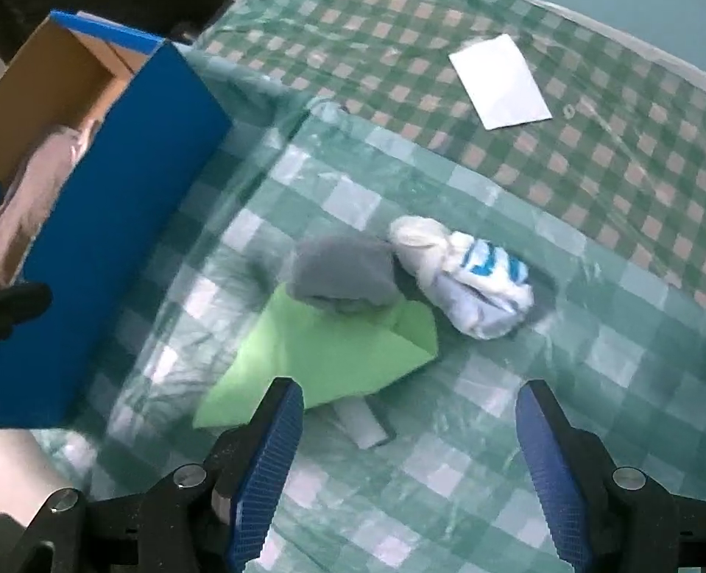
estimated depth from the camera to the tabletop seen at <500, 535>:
0.245 m
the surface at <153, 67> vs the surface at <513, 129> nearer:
the surface at <153, 67>
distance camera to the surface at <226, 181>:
0.345 m
